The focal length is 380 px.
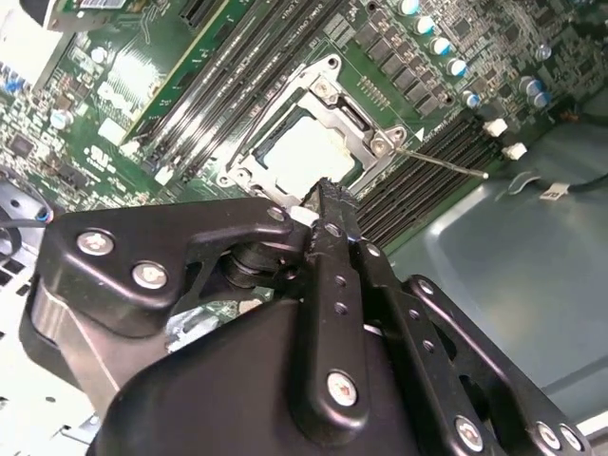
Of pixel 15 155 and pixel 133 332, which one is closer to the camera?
pixel 133 332

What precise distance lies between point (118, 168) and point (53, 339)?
183mm

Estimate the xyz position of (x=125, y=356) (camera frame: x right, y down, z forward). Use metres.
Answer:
(-0.030, 0.022, 0.064)

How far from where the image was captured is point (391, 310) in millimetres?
93

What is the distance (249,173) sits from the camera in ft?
0.746

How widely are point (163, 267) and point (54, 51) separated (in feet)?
0.594

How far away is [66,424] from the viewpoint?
0.751ft

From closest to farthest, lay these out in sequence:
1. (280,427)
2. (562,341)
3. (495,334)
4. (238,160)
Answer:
(280,427) < (562,341) < (495,334) < (238,160)

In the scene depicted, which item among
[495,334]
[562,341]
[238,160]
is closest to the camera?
[562,341]

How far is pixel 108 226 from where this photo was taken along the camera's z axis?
74 mm

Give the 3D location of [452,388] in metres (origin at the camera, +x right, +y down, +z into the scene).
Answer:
(0.030, 0.032, 0.075)

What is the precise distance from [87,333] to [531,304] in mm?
175

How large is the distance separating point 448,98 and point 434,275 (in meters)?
0.101

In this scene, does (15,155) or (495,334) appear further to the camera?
(15,155)

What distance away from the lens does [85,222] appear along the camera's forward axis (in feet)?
0.236

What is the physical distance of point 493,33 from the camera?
19.4 centimetres

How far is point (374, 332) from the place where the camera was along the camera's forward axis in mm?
93

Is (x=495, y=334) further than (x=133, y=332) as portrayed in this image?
Yes

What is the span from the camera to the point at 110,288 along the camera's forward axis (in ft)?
0.207

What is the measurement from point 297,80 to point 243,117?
3.7cm

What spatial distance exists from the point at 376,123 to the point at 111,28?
15.0 centimetres

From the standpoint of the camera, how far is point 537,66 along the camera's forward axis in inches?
7.97

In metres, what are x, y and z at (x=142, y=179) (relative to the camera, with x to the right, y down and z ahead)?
(-0.100, -0.030, 0.236)
